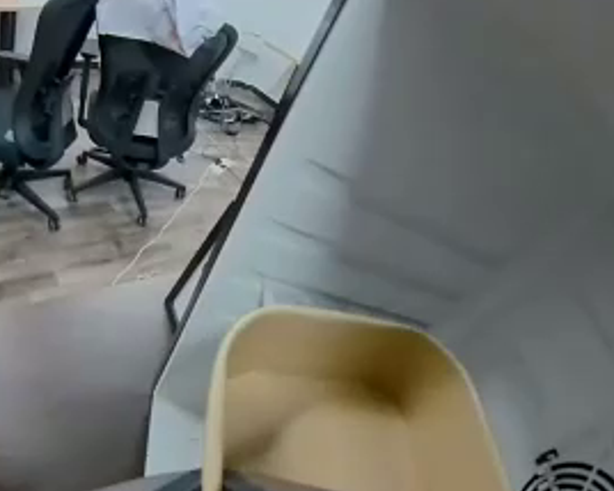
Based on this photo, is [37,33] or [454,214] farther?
[37,33]

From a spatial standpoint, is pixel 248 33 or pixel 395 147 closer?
pixel 395 147

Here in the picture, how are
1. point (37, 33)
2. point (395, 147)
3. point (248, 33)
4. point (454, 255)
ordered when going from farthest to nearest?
1. point (248, 33)
2. point (37, 33)
3. point (454, 255)
4. point (395, 147)

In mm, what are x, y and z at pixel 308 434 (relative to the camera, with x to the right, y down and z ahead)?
(3, 85, 145)

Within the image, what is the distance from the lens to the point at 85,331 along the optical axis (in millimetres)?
389

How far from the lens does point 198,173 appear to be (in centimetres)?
227.5

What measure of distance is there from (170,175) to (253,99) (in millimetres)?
2229

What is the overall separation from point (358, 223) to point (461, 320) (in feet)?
0.46

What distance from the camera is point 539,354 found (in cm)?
22.2

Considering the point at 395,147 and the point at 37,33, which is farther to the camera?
the point at 37,33

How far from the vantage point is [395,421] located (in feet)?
0.54

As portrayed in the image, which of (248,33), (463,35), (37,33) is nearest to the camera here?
(463,35)

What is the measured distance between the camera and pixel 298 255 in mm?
220

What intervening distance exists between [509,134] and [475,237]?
0.238 feet

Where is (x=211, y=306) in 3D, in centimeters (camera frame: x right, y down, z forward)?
(-6.9, 4.4, 24.3)

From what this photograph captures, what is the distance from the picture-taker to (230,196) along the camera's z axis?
2.26 meters

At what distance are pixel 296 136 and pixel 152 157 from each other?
4.871 feet

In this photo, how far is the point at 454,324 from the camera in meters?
0.28

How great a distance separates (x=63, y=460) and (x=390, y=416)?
0.34 metres

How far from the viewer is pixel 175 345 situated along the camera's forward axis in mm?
279

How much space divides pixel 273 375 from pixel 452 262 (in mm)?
156

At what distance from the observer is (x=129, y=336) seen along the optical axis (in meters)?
0.42

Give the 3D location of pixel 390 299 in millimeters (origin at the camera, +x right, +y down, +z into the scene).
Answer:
(62, 38, 259)
